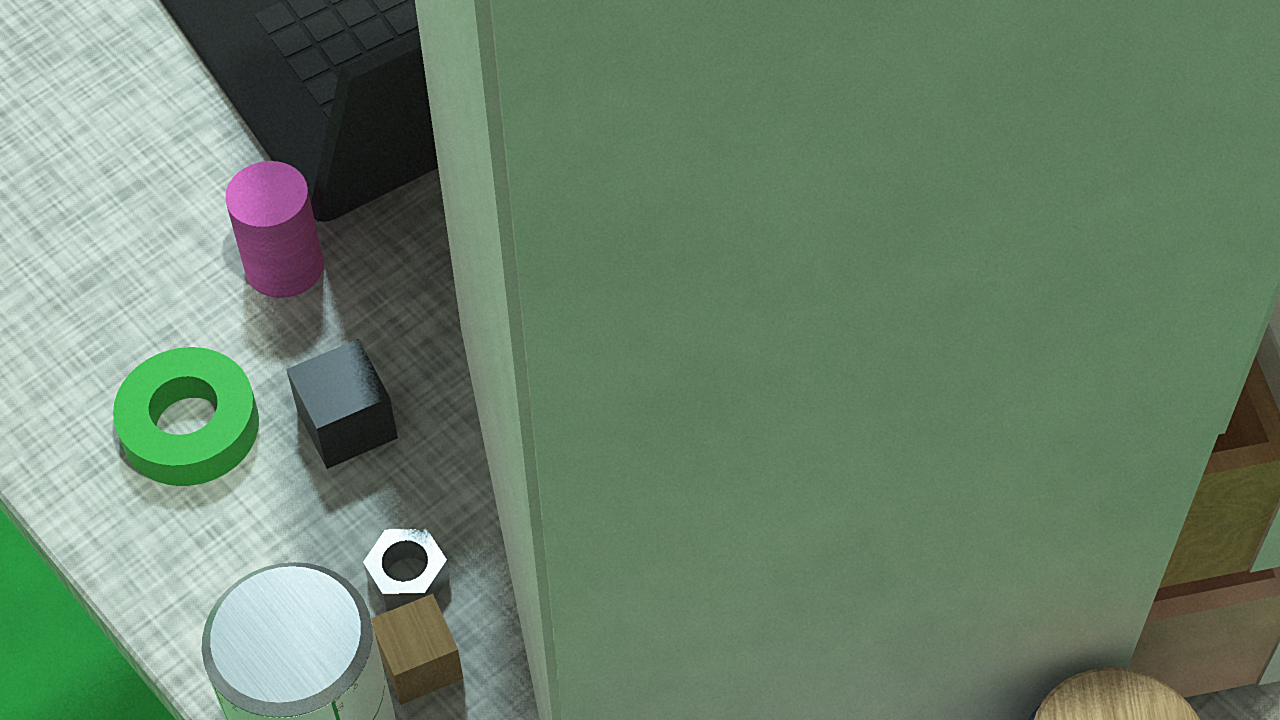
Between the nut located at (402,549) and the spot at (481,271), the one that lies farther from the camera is the nut located at (402,549).
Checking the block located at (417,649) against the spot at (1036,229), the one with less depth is the spot at (1036,229).
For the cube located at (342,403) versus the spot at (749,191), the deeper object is the cube located at (342,403).
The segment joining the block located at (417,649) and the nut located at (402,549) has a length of 6.4 cm.
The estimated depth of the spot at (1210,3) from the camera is 55.8 cm.
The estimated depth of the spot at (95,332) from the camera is 109.8 cm.
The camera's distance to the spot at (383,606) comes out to 101.6 cm.
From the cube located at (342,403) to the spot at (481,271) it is 31.1 cm.
